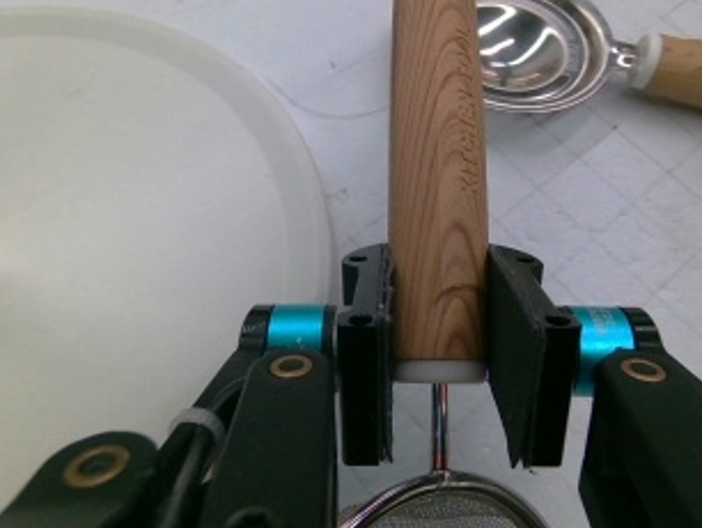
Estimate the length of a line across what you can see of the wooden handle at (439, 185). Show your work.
Real size ≈ 1.6 cm
Endpoints: (391, 185), (485, 185)
Size in the image = 485 - 391 = 94 px
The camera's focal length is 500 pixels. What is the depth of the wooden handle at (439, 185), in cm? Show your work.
Depth = focal length * real size / size in the image = 500 * 1.6 / 94 = 8.5 cm
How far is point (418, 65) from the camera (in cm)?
9.1
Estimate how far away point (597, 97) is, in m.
0.176
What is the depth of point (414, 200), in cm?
8.4
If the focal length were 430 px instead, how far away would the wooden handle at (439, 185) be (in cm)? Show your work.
Depth = focal length * real size / size in the image = 430 * 1.6 / 94 = 7.3 cm
